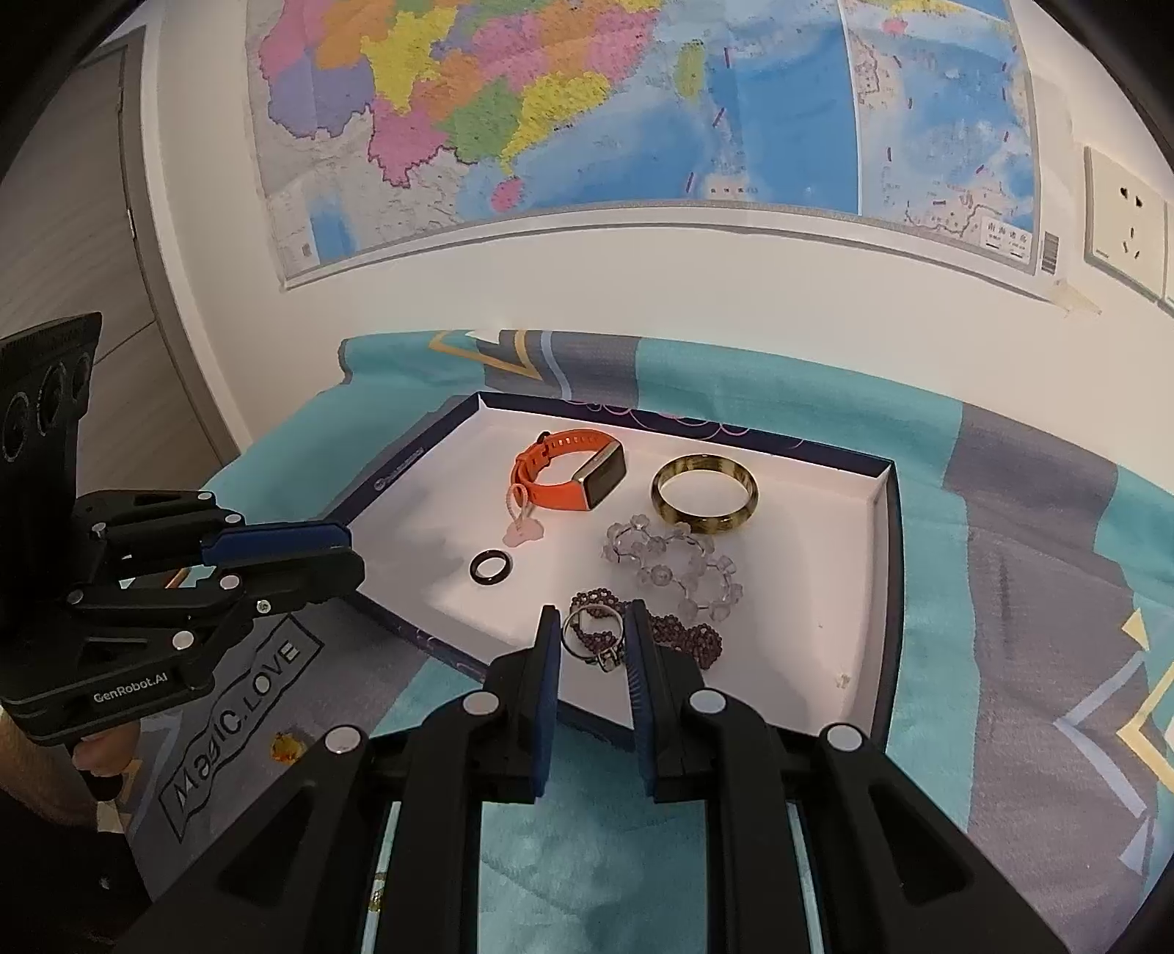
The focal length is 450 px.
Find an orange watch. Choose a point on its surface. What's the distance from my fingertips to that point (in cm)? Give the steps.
Where the fingertips would meet: pixel (593, 631), depth: about 12.9 cm
Orange watch: pixel (596, 478), depth: about 25.3 cm
Forward = object depth - fingertip depth = 25.3 - 12.9 = 12.4 cm
Right of the fingertips: about 0.3 cm
Down from the fingertips: about -5.3 cm
Total distance = sqrt(forward^2 + right^2 + down^2) = sqrt(12.4^2 + 0.3^2 + (-5.3)^2) = 13.5 cm
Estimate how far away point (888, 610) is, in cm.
15.8
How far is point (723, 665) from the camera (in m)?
0.176
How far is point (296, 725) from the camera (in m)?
0.170
